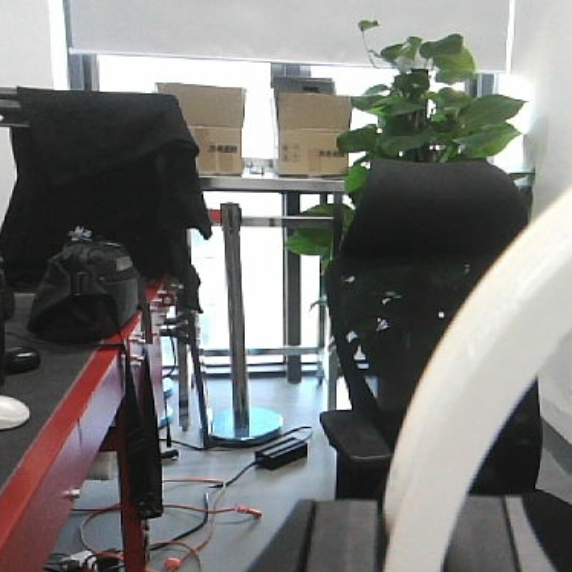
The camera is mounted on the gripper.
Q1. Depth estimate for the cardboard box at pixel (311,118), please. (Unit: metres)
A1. 2.56

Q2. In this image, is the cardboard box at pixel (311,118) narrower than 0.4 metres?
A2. Yes

